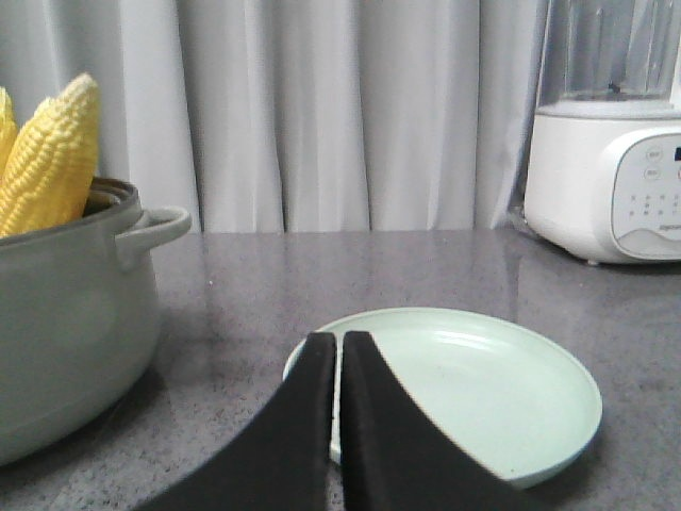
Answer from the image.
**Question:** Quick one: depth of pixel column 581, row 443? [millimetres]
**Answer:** 273

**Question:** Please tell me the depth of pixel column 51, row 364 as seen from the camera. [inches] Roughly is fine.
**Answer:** 11

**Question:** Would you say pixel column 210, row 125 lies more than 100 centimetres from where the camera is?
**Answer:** nope

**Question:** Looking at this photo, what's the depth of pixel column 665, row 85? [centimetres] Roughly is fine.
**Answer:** 59

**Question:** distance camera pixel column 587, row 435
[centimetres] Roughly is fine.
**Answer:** 28

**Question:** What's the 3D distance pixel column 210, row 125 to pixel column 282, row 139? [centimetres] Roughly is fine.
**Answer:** 10

